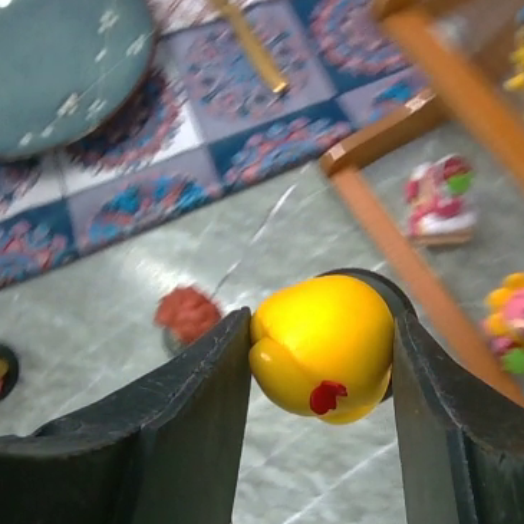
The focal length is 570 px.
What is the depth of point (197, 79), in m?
0.481
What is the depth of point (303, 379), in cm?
13.0
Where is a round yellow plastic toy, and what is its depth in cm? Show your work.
Position in the image: (322, 333)
Endpoints: (317, 417), (326, 276)
Apparent size = √((326 - 317)² + (417 - 276)²) = 141 px
Actual size ≈ 3.5 cm
Distance = focal length × actual size / apparent size = 570 × 3.5 / 141 = 14.1 cm
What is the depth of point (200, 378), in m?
0.097
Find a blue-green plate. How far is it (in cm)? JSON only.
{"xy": [35, 49], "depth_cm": 48.6}
